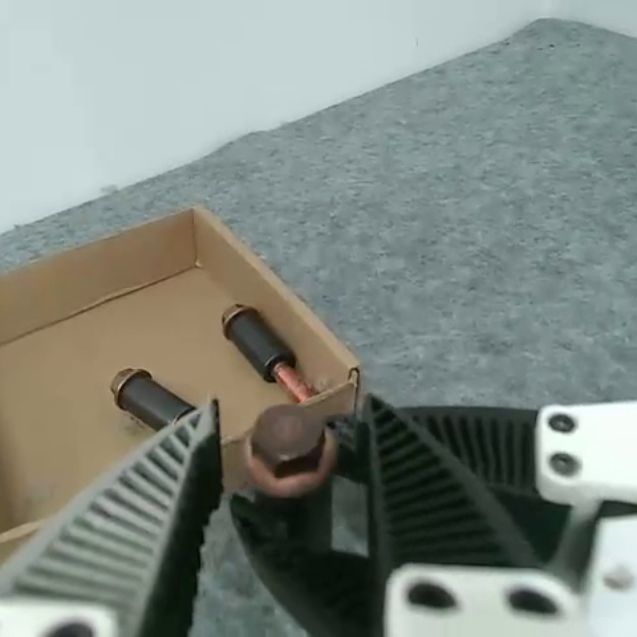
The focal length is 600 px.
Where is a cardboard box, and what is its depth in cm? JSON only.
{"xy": [24, 348], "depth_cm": 31.1}
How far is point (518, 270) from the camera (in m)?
0.326
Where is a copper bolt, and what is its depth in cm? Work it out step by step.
Position in the image: (289, 445)
Opposite edges: (290, 405), (290, 496)
Span in the image = 496 - 405 = 91 px
Actual span ≈ 1.8 cm
Depth = focal length · actual span / span in the image = 600 · 1.8 / 91 = 11.9 cm
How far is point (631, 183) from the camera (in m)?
0.379
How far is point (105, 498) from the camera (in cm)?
9.0
